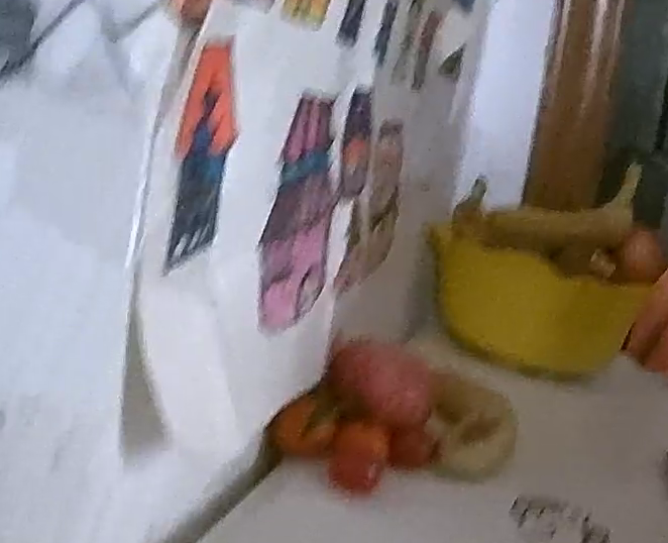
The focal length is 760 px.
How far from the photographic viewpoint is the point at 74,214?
0.20 meters

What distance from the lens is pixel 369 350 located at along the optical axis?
1.406ft

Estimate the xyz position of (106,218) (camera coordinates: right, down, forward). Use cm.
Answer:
(-6.6, -1.7, 21.7)

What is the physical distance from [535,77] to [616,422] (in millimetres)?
377

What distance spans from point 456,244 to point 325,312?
0.26 m

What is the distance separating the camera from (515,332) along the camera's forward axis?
24.03 inches

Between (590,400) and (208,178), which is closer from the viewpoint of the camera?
(208,178)

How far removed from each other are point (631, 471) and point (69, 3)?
1.451ft

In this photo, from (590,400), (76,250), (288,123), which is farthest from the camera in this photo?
(590,400)

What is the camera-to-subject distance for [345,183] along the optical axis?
15.65 inches

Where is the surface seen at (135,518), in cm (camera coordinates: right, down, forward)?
(-7.5, 9.2, 26.7)

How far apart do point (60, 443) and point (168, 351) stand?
0.05 metres

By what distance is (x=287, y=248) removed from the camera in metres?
0.35

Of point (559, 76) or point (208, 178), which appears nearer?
point (208, 178)

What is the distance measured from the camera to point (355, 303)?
46.4 cm

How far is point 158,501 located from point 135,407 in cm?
5.1

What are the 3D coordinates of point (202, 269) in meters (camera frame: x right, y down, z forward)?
(-0.048, -0.001, 0.278)

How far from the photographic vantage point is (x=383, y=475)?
397 mm

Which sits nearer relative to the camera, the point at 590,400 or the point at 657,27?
the point at 590,400

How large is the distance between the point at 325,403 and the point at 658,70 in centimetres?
74.9

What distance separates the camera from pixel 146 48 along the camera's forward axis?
216 mm

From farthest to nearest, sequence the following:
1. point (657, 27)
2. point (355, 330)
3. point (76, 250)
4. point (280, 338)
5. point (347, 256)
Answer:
point (657, 27) > point (355, 330) > point (347, 256) > point (280, 338) > point (76, 250)

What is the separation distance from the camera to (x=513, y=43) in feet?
2.50
